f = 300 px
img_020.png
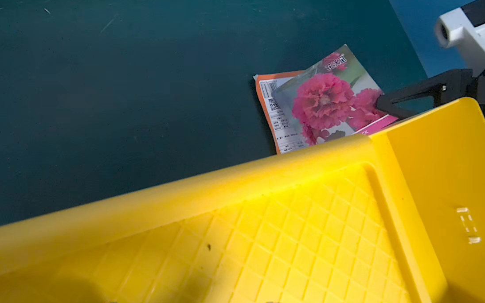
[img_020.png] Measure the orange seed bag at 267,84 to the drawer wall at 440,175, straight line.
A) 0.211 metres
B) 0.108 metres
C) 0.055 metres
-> A) 0.211 metres
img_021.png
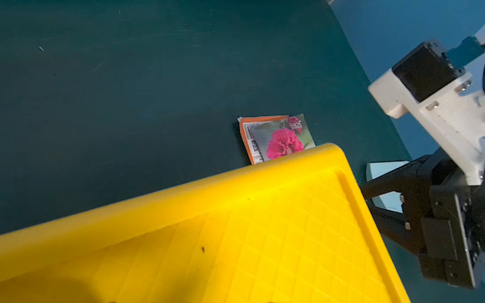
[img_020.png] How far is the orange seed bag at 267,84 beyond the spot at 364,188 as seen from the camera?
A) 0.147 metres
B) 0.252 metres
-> B) 0.252 metres
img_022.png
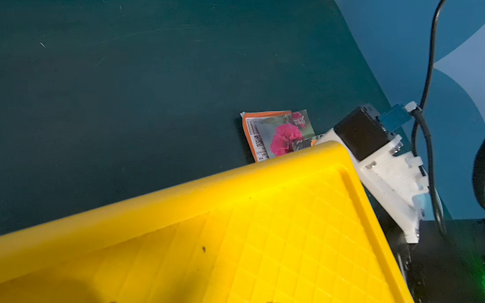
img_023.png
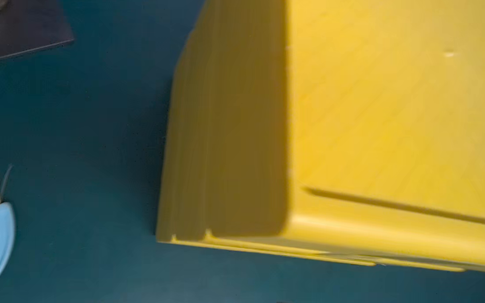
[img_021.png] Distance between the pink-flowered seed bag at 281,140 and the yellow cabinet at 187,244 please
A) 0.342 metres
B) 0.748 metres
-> A) 0.342 metres
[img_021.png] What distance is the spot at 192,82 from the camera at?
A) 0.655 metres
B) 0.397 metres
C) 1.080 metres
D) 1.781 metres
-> B) 0.397 metres
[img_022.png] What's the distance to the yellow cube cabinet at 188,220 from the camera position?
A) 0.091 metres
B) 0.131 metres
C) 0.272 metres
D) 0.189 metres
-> B) 0.131 metres
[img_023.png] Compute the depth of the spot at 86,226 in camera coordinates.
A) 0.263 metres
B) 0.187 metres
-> A) 0.263 metres
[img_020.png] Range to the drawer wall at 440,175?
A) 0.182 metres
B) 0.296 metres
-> B) 0.296 metres
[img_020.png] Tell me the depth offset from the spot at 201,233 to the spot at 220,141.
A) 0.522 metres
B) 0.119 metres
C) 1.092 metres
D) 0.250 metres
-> D) 0.250 metres
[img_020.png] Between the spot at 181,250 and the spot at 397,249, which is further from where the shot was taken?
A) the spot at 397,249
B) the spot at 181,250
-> A) the spot at 397,249
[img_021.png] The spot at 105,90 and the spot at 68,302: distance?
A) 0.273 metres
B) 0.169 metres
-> A) 0.273 metres
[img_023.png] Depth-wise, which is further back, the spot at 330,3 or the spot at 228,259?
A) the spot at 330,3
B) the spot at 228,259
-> B) the spot at 228,259
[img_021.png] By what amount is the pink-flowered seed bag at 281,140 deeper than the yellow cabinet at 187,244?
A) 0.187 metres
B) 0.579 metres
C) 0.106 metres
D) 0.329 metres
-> D) 0.329 metres
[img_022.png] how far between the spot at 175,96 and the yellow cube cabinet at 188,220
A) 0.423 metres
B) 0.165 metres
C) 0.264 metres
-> C) 0.264 metres
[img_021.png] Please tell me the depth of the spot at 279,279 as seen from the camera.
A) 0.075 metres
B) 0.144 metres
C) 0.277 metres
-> B) 0.144 metres
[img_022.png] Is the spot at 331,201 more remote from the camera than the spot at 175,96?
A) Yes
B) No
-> B) No
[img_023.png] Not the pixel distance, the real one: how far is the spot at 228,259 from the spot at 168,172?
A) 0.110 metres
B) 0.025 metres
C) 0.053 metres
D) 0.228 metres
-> A) 0.110 metres
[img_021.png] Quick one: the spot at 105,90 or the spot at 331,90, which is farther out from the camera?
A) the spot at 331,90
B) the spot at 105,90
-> A) the spot at 331,90
